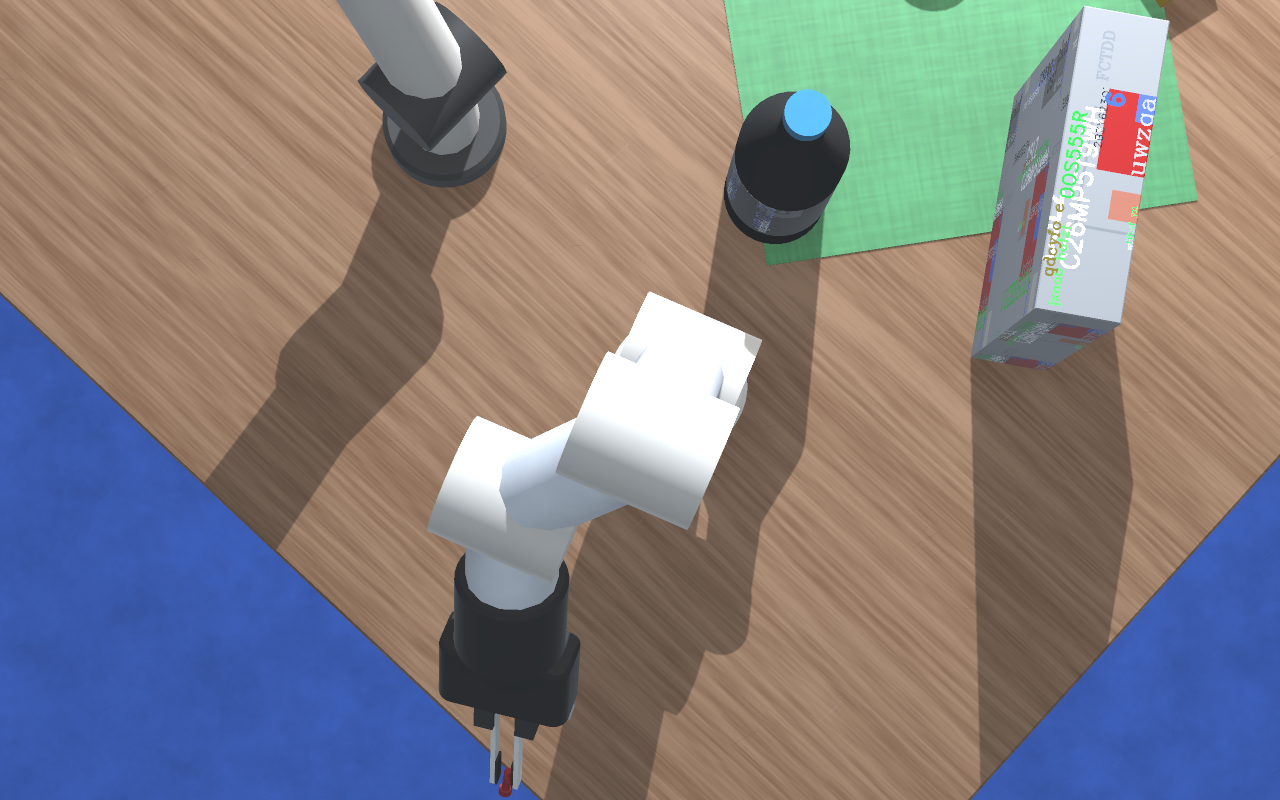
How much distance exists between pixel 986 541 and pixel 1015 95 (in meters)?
0.33

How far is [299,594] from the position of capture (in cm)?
279.2

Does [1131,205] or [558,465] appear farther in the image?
[1131,205]

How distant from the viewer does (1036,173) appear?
1.81 meters

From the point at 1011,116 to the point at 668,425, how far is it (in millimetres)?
582

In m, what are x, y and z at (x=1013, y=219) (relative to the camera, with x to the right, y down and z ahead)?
(0.262, -0.126, 1.883)

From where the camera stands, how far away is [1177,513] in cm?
198.1

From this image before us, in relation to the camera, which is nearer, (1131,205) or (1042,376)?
(1131,205)

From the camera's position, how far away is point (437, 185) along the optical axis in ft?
6.50

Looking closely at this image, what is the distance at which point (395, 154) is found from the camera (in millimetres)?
1962

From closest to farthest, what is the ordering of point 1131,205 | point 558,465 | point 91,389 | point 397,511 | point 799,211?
1. point 558,465
2. point 1131,205
3. point 799,211
4. point 397,511
5. point 91,389

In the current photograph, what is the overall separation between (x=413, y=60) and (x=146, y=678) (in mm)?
1228

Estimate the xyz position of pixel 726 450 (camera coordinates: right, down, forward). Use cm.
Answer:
(6.4, 3.7, 197.9)

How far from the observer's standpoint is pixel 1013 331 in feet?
5.96

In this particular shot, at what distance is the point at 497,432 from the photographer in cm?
165.0

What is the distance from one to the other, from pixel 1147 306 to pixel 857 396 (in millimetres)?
227

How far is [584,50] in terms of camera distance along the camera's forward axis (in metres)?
2.00
